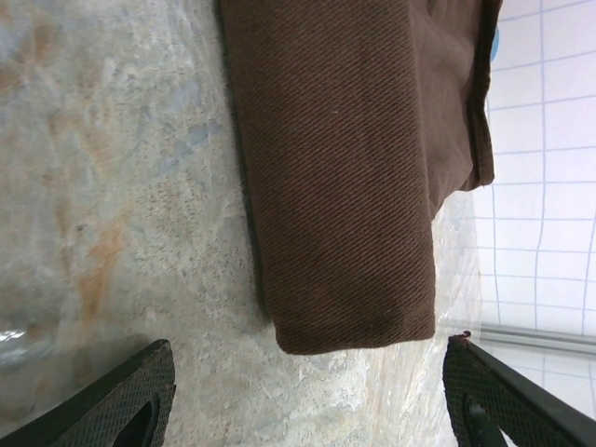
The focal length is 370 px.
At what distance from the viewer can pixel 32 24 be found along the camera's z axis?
0.073 m

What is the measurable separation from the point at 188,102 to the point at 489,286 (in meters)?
0.822

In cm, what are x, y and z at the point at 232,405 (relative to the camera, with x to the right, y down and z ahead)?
(-2.3, 6.1, 12.2)

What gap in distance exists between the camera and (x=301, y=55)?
0.111m

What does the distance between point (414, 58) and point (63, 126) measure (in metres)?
0.102

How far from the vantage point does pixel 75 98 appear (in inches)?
3.16

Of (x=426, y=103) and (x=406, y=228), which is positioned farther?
(x=426, y=103)

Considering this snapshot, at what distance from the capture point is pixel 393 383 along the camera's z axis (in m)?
0.269

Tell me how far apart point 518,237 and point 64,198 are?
767 millimetres

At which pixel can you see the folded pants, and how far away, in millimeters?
[345,186], 118 millimeters

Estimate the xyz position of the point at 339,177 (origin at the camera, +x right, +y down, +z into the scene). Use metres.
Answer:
(0.012, -0.015, 0.117)

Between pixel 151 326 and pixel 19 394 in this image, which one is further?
pixel 151 326

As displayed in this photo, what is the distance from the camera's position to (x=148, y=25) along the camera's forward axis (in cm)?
9.6

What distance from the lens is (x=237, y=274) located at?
0.125 meters

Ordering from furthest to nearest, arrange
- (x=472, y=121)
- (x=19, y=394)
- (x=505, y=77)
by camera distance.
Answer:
(x=505, y=77) → (x=472, y=121) → (x=19, y=394)

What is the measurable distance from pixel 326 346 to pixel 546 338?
855 mm

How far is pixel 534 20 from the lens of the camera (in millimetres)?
497

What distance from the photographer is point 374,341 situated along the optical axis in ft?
0.418
